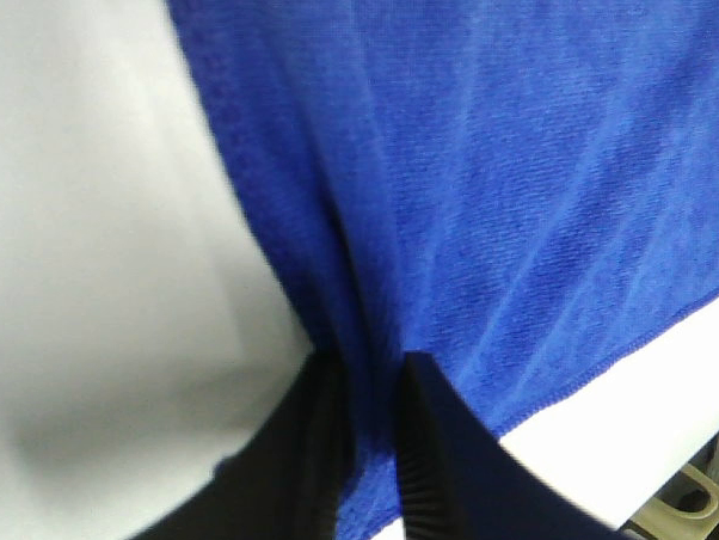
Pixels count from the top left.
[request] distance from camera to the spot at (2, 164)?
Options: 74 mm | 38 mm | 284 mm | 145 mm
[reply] 74 mm
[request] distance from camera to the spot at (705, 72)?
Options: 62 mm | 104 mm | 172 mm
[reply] 172 mm
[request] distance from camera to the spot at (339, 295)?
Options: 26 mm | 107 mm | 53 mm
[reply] 107 mm
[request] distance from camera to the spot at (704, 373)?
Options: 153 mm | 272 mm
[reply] 272 mm
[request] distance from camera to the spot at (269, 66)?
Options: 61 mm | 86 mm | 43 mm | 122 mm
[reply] 86 mm
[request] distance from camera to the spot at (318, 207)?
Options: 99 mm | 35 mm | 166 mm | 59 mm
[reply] 99 mm
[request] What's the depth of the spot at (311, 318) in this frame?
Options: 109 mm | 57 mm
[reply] 109 mm
